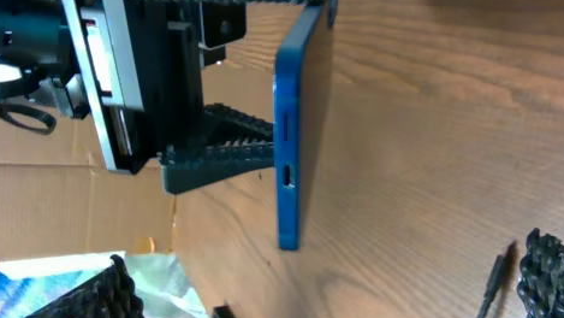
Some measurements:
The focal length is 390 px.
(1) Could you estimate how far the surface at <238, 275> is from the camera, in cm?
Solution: 61.7
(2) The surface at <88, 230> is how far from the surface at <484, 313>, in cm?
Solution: 84.8
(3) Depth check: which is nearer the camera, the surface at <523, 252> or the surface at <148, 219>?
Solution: surface at <523, 252>
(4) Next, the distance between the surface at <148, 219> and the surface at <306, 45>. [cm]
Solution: 89.7
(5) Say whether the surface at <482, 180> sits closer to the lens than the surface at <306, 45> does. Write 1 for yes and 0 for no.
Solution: 0
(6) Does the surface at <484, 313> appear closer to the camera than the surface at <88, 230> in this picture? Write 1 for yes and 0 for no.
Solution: 1
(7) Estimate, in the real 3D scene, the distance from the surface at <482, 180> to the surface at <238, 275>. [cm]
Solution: 44.3
